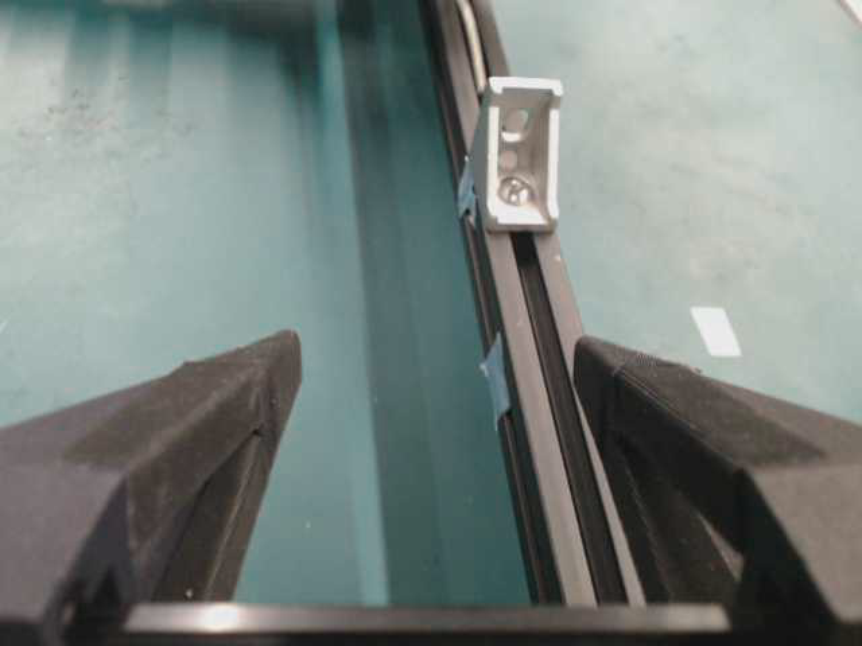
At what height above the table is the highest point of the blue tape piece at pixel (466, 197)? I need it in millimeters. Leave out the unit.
34
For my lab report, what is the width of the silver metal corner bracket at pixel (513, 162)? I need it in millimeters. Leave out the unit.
23
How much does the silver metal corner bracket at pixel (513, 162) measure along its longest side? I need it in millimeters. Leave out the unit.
39
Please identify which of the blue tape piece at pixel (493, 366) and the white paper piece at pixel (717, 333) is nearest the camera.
blue tape piece
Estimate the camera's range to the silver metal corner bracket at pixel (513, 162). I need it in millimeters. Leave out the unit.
229
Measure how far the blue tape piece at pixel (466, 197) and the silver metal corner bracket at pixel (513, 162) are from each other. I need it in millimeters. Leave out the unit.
16
